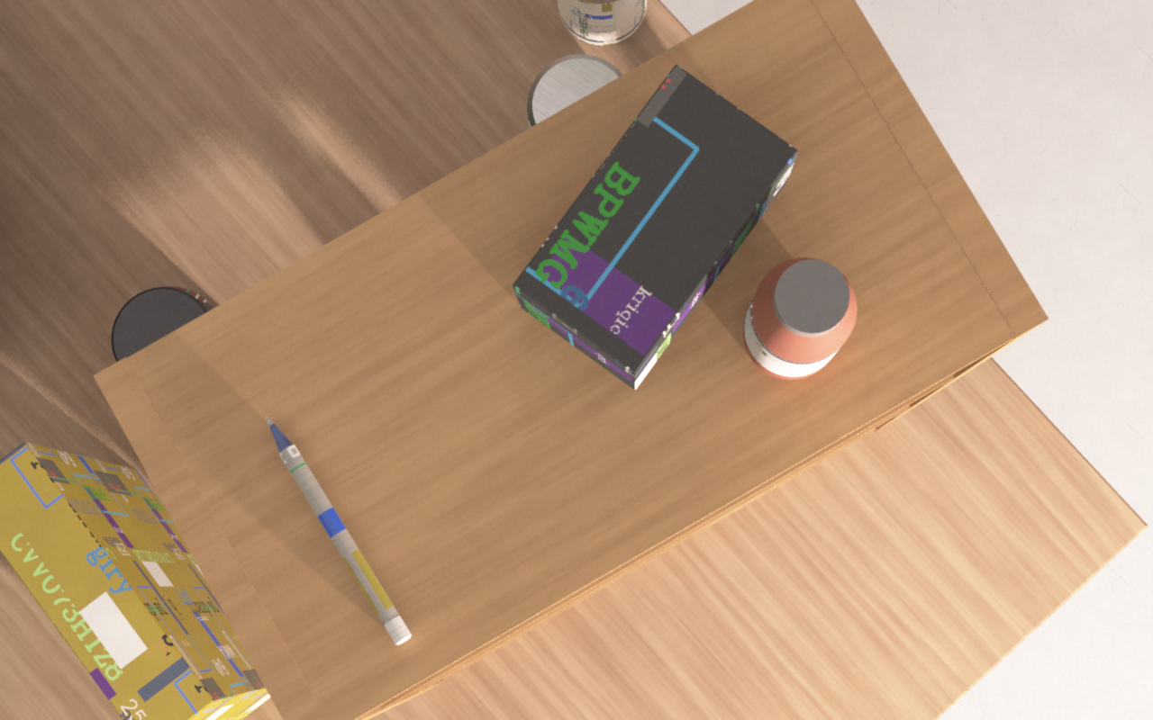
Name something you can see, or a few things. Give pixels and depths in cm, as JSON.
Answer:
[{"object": "box", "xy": [655, 227], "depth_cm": 91.9}]

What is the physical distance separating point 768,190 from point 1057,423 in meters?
1.418

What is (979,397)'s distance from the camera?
1565mm

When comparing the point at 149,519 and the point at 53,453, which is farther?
the point at 149,519

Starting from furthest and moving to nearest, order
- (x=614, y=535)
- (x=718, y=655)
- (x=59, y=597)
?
(x=718, y=655) → (x=59, y=597) → (x=614, y=535)

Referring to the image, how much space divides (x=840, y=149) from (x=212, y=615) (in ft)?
2.097

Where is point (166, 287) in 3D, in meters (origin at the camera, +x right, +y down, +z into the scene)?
(-0.277, -0.049, 1.457)

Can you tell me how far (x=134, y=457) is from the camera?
1576 mm

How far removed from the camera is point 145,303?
145.5cm

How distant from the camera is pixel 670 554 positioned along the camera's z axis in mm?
1558

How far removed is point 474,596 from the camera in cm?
97.9

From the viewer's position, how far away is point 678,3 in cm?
232.6

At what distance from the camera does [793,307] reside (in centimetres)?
86.6

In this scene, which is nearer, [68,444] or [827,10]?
[827,10]

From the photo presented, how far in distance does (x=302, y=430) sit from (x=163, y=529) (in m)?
0.546

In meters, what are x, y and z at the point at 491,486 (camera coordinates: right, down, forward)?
(-0.039, 0.058, 0.984)

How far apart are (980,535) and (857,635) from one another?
115 millimetres

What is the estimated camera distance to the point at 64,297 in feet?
5.216
